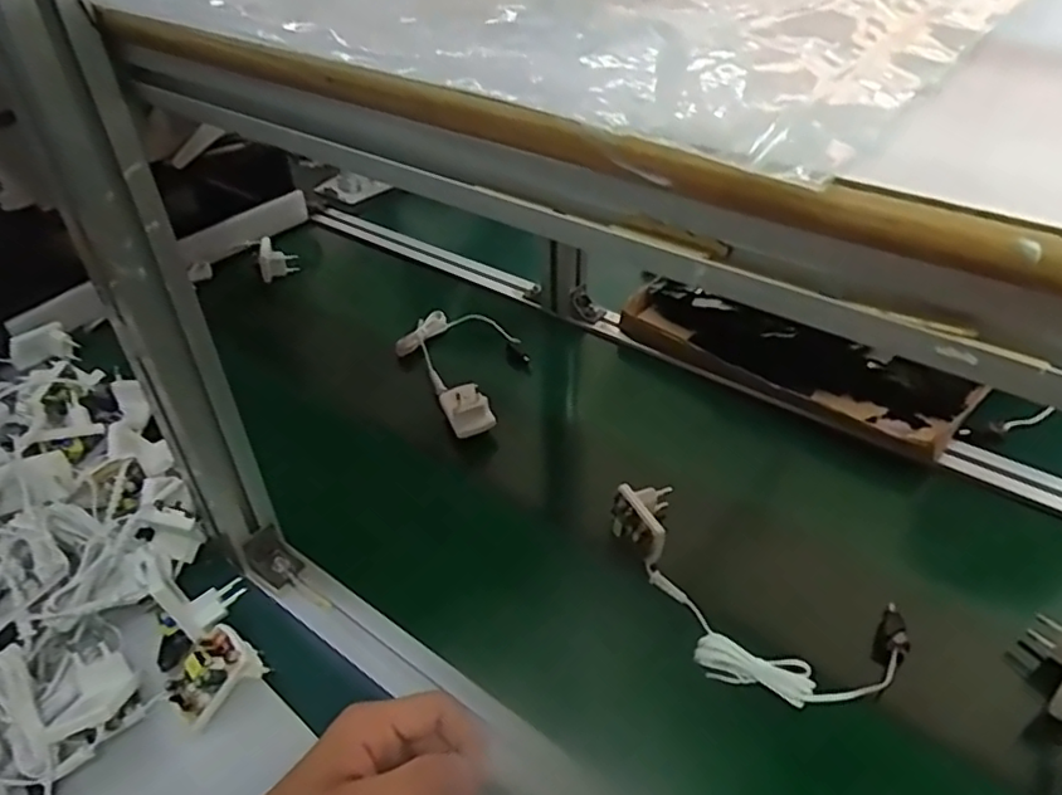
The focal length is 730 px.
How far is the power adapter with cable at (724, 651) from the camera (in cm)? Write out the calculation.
Opposite edges: (612, 505), (904, 659)
True size: about 24.1 cm
Size in the image = sqrt((904 - 612)^2 + (659 - 505)^2) = 330 px
Depth = focal length * true size / size in the image = 730 * 24.1 / 330 = 53.3 cm
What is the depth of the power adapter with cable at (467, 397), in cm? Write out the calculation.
Opposite edges: (420, 320), (496, 424)
True size: about 13.5 cm
Size in the image = sqrt((496 - 420)^2 + (424 - 320)^2) = 129 px
Depth = focal length * true size / size in the image = 730 * 13.5 / 129 = 76.4 cm
